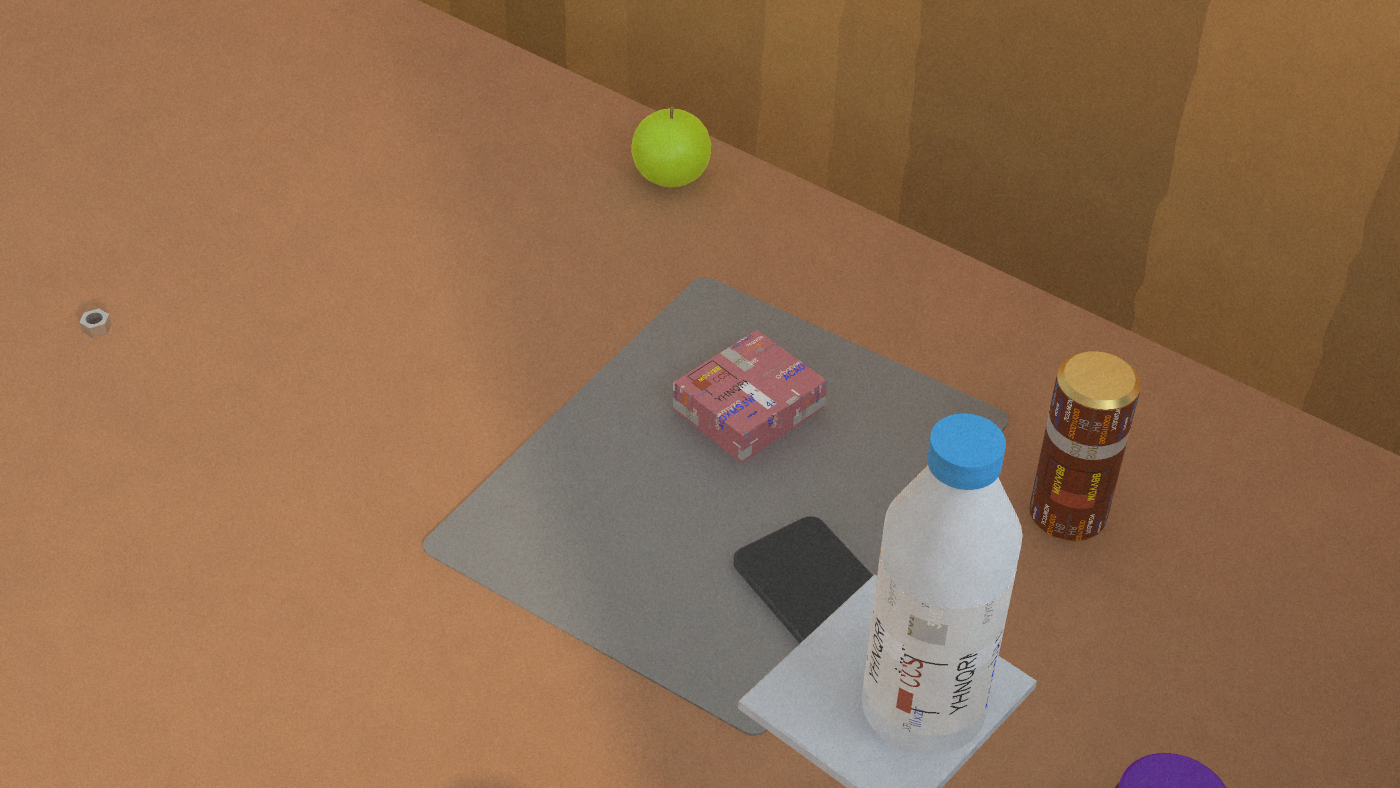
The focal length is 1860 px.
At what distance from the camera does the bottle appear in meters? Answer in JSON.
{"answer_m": 0.77}
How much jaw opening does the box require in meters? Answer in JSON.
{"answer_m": 0.09}
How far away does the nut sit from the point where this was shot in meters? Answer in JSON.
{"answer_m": 1.40}
